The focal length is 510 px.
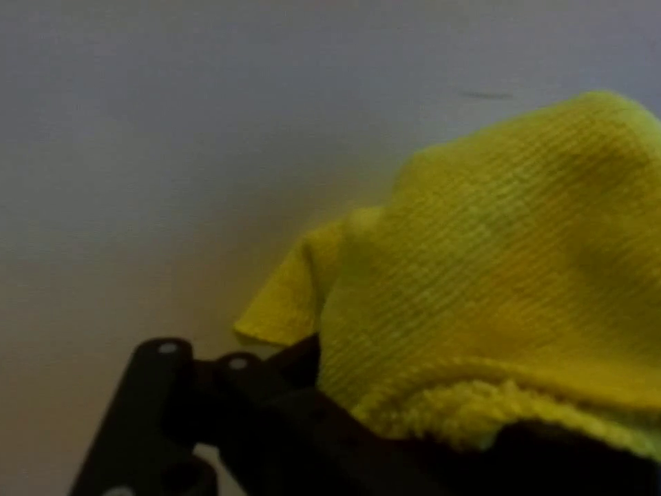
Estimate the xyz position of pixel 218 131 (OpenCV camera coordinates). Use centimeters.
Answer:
(-3.1, -3.2, 14.0)

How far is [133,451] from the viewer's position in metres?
0.087

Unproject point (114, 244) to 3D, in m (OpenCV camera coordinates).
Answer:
(-0.068, -0.001, 0.155)

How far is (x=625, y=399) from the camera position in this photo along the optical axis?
0.098 meters

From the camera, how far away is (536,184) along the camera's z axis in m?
0.110

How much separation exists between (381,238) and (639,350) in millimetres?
55

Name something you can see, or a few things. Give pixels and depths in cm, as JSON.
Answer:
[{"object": "green towel", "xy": [524, 275], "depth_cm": 11.0}]

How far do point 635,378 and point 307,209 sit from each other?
88 mm

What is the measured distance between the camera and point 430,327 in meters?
0.110

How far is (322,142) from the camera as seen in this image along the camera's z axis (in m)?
0.139

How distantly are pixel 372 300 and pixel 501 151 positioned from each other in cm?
4.3

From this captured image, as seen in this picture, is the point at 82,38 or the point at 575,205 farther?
the point at 82,38

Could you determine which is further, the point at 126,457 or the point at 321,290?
the point at 321,290

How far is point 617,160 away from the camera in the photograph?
10.6 cm

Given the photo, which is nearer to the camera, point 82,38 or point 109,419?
point 109,419

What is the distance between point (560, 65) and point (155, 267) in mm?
127

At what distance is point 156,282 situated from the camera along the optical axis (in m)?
0.159

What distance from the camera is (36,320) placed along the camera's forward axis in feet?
0.551
